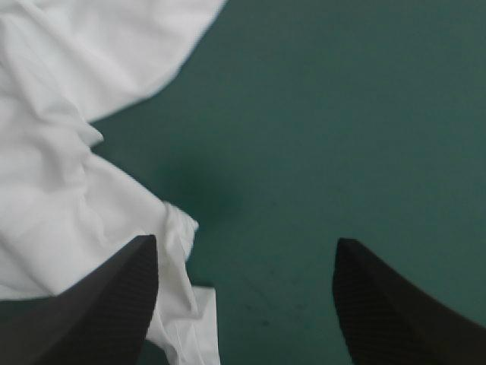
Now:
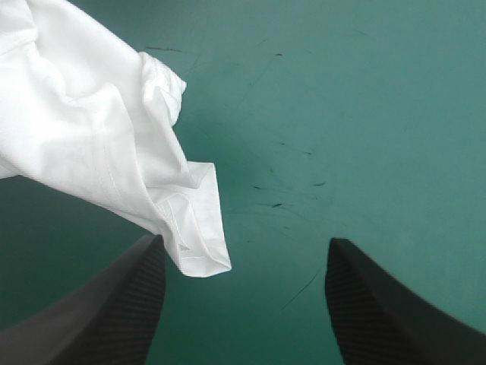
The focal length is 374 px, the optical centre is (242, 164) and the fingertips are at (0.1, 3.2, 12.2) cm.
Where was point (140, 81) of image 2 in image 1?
[164, 230]
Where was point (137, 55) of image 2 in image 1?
[163, 207]
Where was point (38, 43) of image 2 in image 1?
[86, 196]
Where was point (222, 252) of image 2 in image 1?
[214, 362]
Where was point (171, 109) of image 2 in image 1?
[186, 250]
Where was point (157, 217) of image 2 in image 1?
[167, 341]
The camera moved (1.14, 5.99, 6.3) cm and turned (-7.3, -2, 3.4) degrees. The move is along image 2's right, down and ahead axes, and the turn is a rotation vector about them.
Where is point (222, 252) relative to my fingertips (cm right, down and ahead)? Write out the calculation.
Same point in image 1: (214, 362)
Lens distortion: small
Corrected for the turn = (214, 362) rotated by (7.3, 2, -3.4) degrees = (238, 305)
Parallax in y = 305 − 252 = 53 px
Pixels from centre = 305 − 164 = 141 px
Depth = (focal length × move down − pixels from centre × move ahead) / parallax = (374 × 5.99 − 141 × 6.3) / 53 = (2240.26 − 888.3) / 53 = 1351.96 / 53 = 25.5 cm
Right of the camera = (x − centre x) × depth / focal length = (222 − 242) × 25.5 / 374 = -1.4 cm
Down from the camera = (y − centre y) × depth / focal length = (252 − 164) × 25.5 / 374 = 6.0 cm
From the fingertips = (right, down, depth) − fingertips = (-1.4, 6.0, 25.5) − (0.1, 3.2, 12.2) = (-1.5, 2.8, 13.3) cm
If I closed now, would that point be between the fingertips? no
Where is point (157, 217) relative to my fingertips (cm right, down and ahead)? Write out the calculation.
Same point in image 1: (167, 341)
Lens distortion: small
Corrected for the turn = (167, 341) rotated by (7.3, 2, -3.4) degrees = (193, 288)
Parallax in y = 288 − 217 = 71 px
Pixels from centre = 288 − 164 = 124 px
Depth = (focal length × move down − pixels from centre × move ahead) / parallax = (374 × 5.99 − 124 × 6.3) / 71 = (2240.26 − 781.2) / 71 = 1459.06 / 71 = 20.6 cm
Right of the camera = (x − centre x) × depth / focal length = (157 − 242) × 20.6 / 374 = -4.7 cm
Down from the camera = (y − centre y) × depth / focal length = (217 − 164) × 20.6 / 374 = 2.9 cm
From the fingertips = (right, down, depth) − fingertips = (-4.7, 2.9, 20.6) − (0.1, 3.2, 12.2) = (-4.8, -0.3, 8.4) cm
If I closed now, would that point be between the fingertips? no
